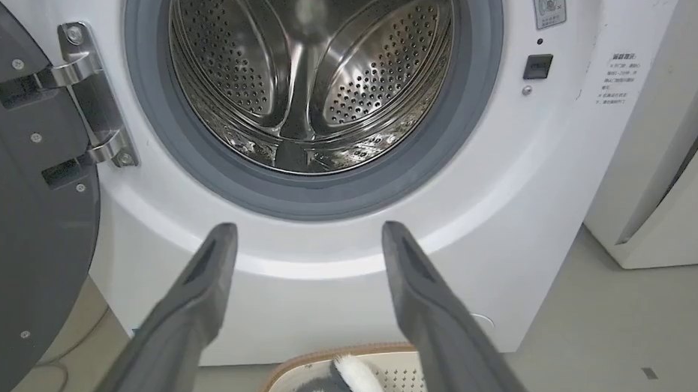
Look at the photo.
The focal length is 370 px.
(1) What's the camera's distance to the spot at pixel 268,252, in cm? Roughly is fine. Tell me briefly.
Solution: 46 centimetres or so.
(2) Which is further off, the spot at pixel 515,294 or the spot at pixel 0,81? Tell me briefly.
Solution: The spot at pixel 515,294 is further.
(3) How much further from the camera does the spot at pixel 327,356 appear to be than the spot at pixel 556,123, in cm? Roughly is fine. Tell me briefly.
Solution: Something like 9 centimetres.
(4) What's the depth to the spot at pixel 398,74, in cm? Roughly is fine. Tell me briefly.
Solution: I'd say 44 centimetres.
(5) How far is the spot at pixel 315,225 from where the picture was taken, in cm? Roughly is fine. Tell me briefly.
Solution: 45 centimetres from the camera.
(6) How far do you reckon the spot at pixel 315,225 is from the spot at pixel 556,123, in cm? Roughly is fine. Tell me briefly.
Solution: It's about 28 centimetres.
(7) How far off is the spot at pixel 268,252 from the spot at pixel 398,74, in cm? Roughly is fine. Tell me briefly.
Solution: approx 27 centimetres
